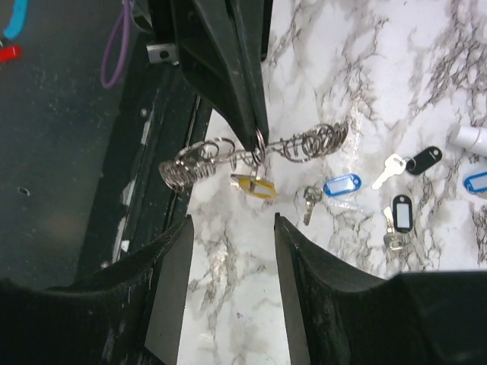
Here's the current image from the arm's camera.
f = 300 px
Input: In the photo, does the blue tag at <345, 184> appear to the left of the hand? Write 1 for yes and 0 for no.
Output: 0
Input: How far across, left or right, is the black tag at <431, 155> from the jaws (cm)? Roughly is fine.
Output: 24 centimeters to the right
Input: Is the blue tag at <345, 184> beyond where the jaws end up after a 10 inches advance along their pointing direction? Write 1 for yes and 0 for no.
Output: 0
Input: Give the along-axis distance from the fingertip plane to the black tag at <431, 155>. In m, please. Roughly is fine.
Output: 0.19 meters
